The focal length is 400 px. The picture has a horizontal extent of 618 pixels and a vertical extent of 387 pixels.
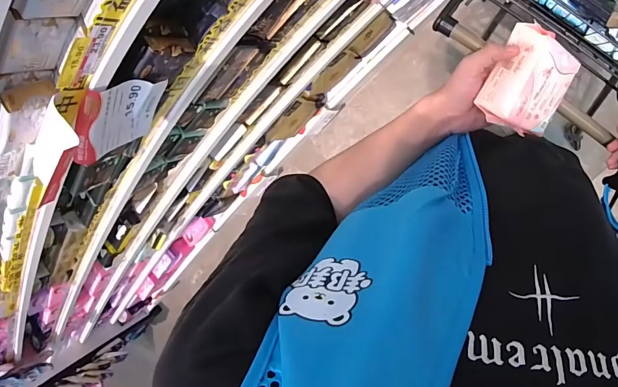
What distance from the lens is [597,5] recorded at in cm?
52.3

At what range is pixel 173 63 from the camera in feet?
2.103

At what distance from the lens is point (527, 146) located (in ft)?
1.320

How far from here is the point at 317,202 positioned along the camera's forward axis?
391mm

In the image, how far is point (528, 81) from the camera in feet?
1.109

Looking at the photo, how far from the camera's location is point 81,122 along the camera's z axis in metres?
0.557

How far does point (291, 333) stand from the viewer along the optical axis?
0.204 metres

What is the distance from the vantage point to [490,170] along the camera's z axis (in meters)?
0.360

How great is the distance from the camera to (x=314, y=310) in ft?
0.709

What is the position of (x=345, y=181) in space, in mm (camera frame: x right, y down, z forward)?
(39, -13, 429)

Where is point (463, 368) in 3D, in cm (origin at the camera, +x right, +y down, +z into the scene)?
(7.4, 9.4, 18.4)

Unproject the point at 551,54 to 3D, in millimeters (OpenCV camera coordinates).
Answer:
(238, -137, 329)
